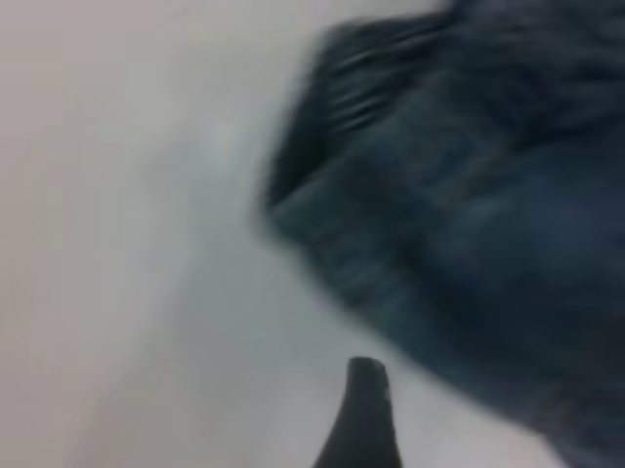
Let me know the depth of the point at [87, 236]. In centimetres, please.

36.2 cm

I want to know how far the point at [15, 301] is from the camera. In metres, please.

0.386 m

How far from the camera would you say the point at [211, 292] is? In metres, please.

0.326 m

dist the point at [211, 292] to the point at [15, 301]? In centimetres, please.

14.8 cm

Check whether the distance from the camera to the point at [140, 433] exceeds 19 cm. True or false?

true

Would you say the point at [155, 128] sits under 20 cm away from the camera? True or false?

false

